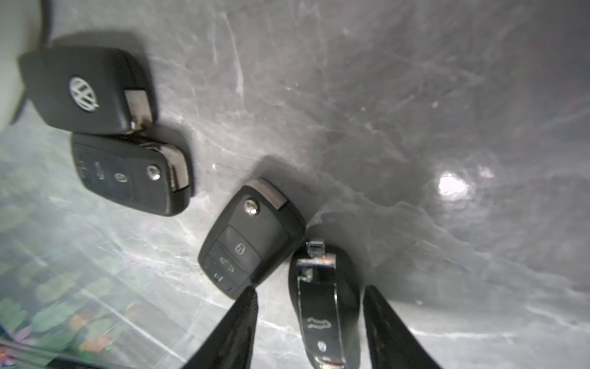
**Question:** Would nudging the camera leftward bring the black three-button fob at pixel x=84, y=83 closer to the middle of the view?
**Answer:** yes

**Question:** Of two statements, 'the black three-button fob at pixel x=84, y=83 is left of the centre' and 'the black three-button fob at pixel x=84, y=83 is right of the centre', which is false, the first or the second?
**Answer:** the second

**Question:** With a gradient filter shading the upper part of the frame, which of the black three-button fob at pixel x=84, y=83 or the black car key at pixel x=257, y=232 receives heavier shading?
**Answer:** the black three-button fob

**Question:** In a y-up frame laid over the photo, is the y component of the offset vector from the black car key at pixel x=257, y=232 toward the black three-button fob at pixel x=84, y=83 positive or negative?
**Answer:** positive

